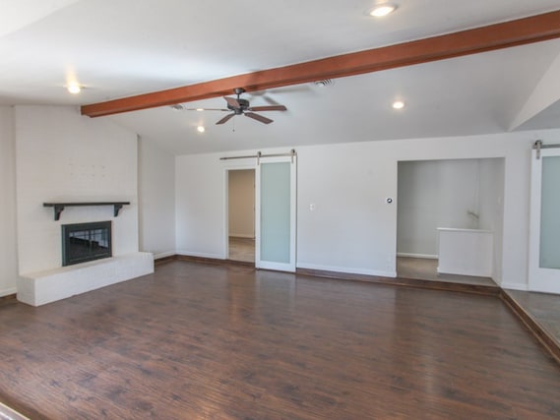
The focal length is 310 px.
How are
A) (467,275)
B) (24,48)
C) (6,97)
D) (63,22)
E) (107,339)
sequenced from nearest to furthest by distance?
(63,22), (24,48), (107,339), (6,97), (467,275)

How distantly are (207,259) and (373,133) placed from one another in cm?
444

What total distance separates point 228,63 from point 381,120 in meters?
2.57

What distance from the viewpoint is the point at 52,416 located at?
203cm

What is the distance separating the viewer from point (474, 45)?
2.52 metres

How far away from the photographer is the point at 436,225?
6.87m

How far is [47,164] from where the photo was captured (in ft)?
15.0

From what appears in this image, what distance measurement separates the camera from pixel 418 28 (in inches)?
96.5

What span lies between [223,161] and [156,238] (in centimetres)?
231

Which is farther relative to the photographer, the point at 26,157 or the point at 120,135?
the point at 120,135

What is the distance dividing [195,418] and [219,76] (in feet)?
10.8

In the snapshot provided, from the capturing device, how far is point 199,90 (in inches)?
148

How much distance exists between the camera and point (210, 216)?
694 centimetres

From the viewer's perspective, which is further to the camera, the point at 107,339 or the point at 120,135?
the point at 120,135

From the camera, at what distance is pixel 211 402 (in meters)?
2.22

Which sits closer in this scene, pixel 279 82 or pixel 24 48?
pixel 24 48

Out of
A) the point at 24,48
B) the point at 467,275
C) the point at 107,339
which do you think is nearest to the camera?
the point at 24,48

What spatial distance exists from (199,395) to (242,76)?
124 inches

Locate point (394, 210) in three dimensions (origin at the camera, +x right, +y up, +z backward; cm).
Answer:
(196, 0, -537)

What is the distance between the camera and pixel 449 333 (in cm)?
343

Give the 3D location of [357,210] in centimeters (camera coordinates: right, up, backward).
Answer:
(140, 0, -559)

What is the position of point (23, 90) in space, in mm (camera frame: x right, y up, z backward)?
(-3086, 1430, -3540)

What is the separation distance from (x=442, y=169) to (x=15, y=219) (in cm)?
787
